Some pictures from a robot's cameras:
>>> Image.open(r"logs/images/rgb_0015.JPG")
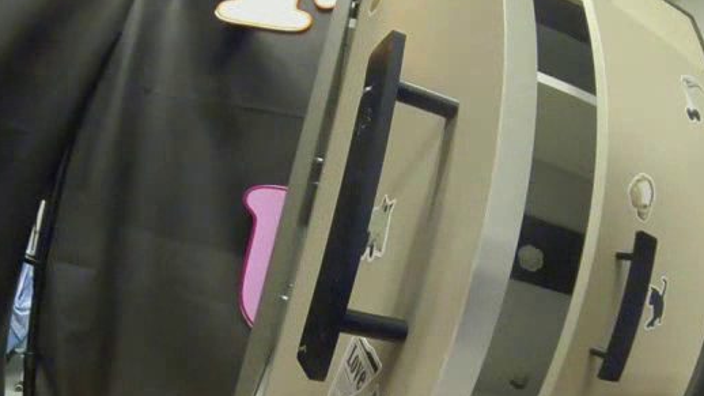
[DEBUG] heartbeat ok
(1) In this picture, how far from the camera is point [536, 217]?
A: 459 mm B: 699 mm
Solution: B
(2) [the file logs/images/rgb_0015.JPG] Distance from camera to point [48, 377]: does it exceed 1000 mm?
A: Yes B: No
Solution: B
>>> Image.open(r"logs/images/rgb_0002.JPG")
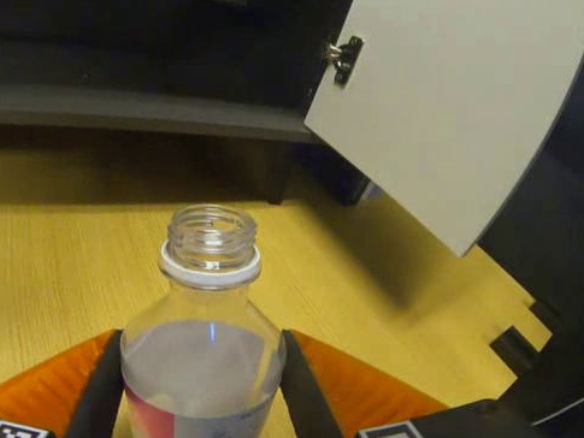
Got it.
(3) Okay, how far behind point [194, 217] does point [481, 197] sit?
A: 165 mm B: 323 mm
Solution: A
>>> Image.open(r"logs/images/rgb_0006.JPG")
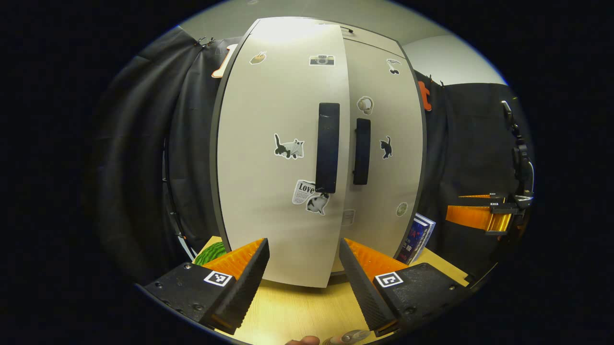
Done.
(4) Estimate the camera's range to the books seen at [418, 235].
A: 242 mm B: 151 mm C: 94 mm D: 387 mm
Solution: D
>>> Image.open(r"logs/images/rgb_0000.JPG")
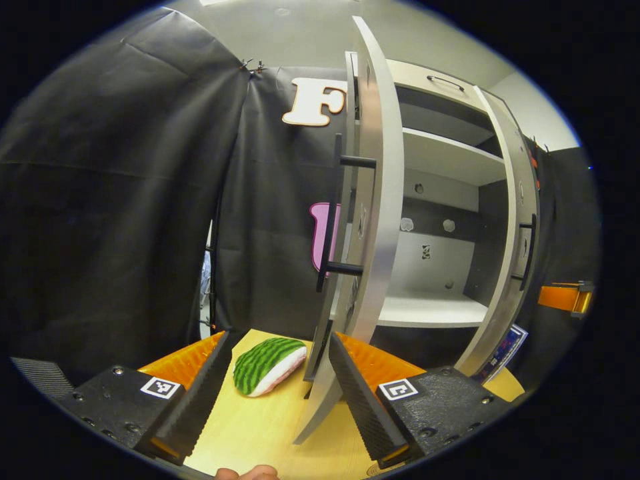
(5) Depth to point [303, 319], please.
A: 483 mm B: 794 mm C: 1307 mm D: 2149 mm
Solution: B
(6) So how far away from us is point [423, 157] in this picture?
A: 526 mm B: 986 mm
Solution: A
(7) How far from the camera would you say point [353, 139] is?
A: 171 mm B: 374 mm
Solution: B
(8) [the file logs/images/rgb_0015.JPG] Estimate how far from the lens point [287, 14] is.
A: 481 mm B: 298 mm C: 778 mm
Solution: C
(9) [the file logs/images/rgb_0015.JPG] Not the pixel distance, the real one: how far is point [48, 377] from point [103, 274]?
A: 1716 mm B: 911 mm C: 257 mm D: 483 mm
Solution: C
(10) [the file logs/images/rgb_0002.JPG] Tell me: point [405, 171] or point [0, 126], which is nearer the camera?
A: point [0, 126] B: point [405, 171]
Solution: B
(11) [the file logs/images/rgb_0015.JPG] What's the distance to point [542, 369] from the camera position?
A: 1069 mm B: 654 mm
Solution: B
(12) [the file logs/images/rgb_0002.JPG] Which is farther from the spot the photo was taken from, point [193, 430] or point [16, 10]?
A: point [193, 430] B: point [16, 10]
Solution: B
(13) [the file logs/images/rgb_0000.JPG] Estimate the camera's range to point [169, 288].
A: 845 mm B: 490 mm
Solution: B
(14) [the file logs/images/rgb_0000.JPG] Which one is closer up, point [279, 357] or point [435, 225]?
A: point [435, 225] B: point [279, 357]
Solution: B
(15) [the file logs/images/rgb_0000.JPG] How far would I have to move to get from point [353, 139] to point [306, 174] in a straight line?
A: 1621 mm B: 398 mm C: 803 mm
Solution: B
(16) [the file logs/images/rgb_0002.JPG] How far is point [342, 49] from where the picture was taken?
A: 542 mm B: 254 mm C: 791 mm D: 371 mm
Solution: D
